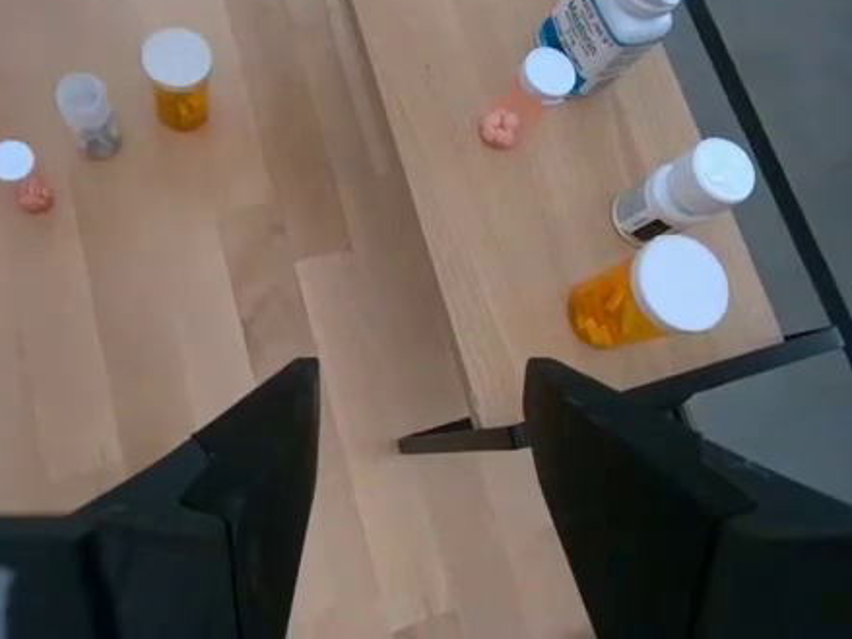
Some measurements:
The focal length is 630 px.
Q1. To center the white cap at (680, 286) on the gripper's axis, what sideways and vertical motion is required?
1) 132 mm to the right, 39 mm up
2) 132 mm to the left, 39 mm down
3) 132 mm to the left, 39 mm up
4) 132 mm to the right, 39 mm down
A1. 4

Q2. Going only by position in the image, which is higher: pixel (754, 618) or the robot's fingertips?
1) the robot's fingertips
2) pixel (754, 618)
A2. 1

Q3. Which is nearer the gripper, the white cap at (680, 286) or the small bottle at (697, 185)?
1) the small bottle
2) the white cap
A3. 2

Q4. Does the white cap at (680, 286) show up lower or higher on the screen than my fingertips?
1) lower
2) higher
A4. 2

